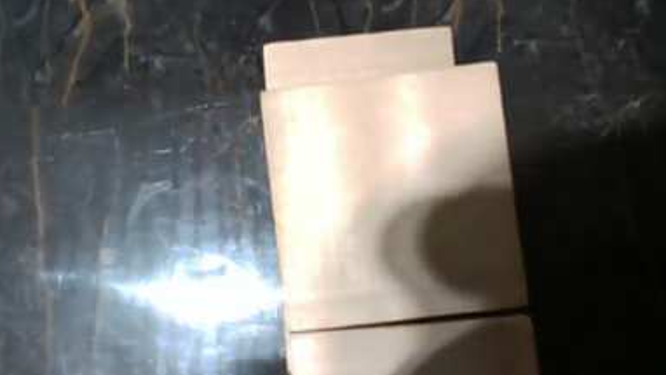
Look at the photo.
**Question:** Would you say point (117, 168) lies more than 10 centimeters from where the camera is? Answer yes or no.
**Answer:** Yes.

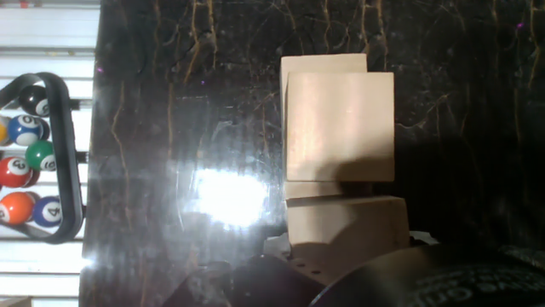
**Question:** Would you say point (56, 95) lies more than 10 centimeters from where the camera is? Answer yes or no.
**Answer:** Yes.

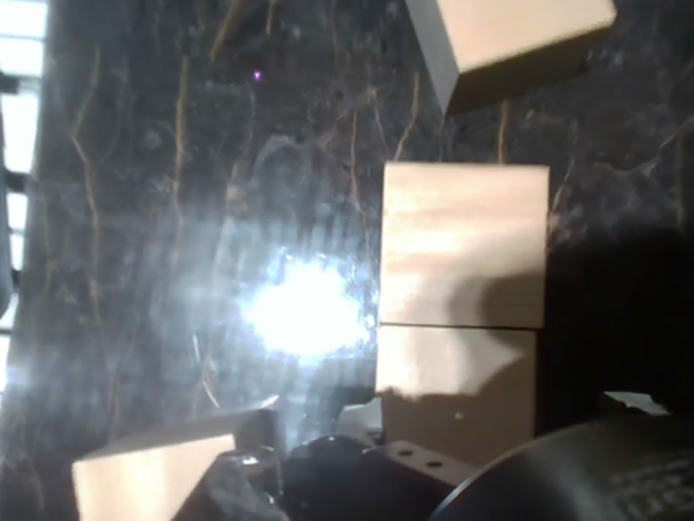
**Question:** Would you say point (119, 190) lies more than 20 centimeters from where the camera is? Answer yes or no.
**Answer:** Yes.

